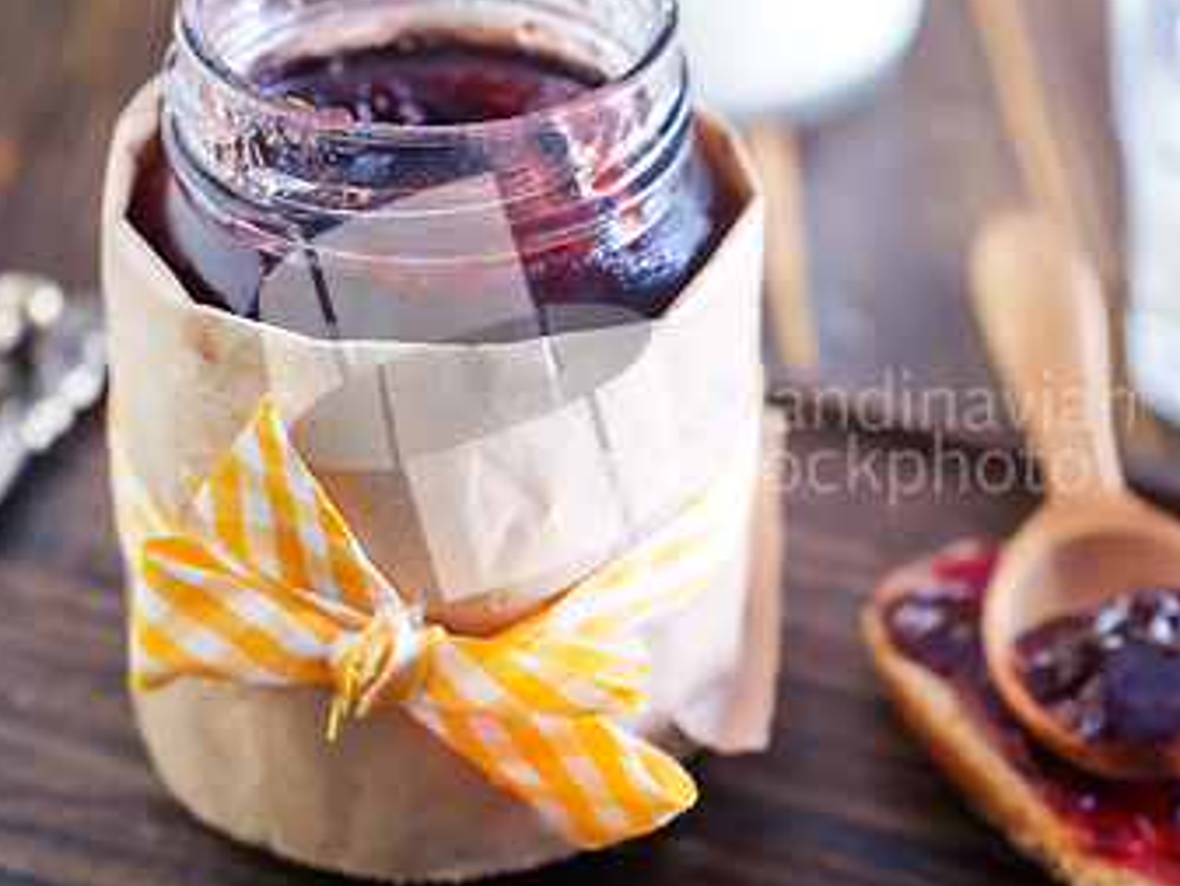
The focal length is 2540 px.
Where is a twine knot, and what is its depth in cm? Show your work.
Position in the image: (379, 663)
Edges: (330, 740), (421, 618)
Span in the image = √((421 - 330)² + (740 - 618)²) = 152 px
Real span ≈ 1.9 cm
Distance = focal length × real span / span in the image = 2540 × 1.9 / 152 = 31.8 cm
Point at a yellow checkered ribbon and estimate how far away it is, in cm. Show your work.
Position in the image: (407, 660)
Edges: (127, 555), (639, 688)
Span in the image = √((639 - 127)² + (688 - 555)²) = 529 px
Real span ≈ 6.8 cm
Distance = focal length × real span / span in the image = 2540 × 6.8 / 529 = 32.7 cm
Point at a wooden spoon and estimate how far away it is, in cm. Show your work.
Position in the image: (1083, 485)
Edges: (1020, 211), (1132, 772)
Span in the image = √((1132 - 1020)² + (772 - 211)²) = 572 px
Real span ≈ 9.3 cm
Distance = focal length × real span / span in the image = 2540 × 9.3 / 572 = 41.3 cm
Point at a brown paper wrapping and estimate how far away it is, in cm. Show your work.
Position in the image: (446, 530)
Edges: (131, 572), (775, 502)
Span in the image = √((775 - 131)² + (572 - 502)²) = 648 px
Real span ≈ 8.4 cm
Distance = focal length × real span / span in the image = 2540 × 8.4 / 648 = 32.9 cm
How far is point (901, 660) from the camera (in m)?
0.392
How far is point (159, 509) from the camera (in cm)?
33.8
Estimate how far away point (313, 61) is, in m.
0.353
